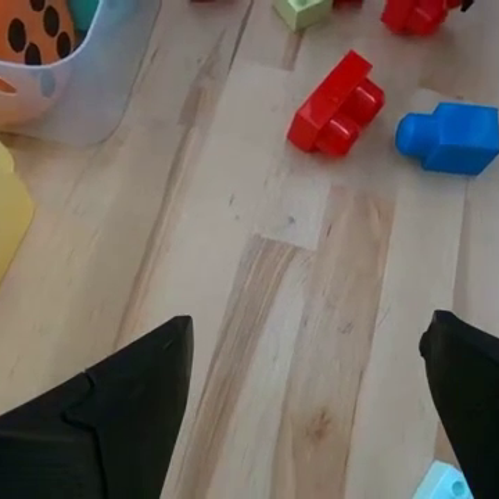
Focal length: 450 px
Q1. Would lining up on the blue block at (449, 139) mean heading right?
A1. yes

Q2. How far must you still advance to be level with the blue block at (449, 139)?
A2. about 0.182 m

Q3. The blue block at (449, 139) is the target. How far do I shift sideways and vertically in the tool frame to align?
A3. 0.101 m to the right, then 0.028 m up

